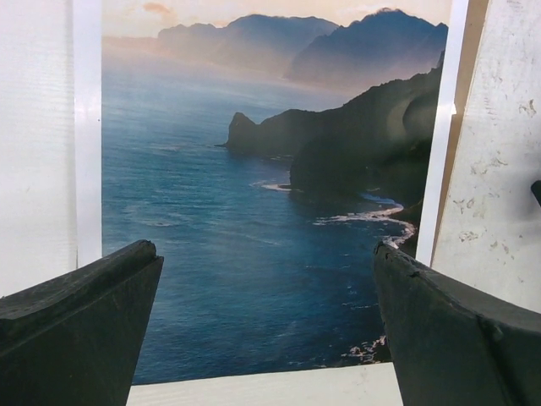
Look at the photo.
does the surface at 130,359 exceed 80 mm in distance from the camera Answer: yes
Tell me if the surface at 297,146 is beyond 160 mm from the camera. Answer: yes
Let me check the distance from the surface at 340,314 to the surface at 130,359. Answer: 237 mm
